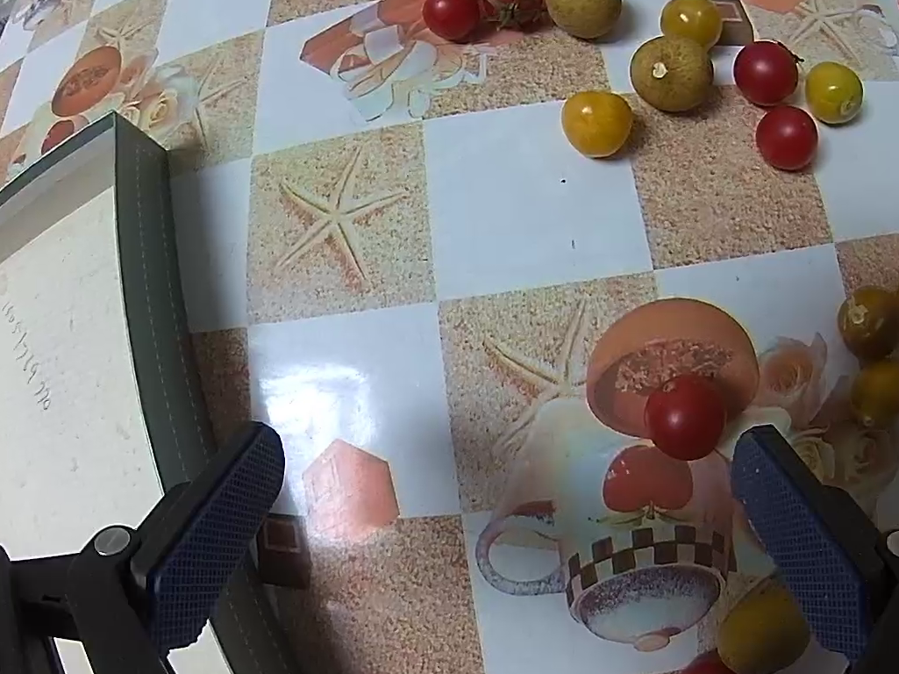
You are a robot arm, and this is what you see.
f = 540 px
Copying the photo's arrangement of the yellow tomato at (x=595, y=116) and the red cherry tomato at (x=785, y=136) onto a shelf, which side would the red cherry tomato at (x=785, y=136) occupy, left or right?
Right.

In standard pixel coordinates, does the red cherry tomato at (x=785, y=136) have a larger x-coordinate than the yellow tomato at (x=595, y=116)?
Yes.

